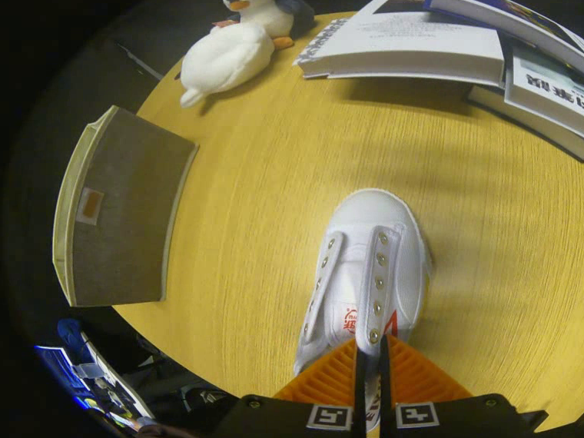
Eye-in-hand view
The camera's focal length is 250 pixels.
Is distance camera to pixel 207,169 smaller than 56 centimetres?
yes

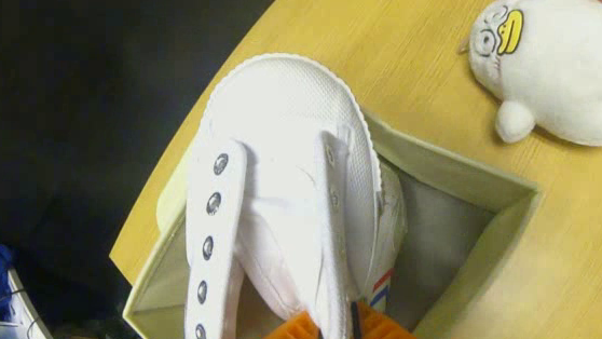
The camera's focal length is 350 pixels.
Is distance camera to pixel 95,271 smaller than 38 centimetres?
no

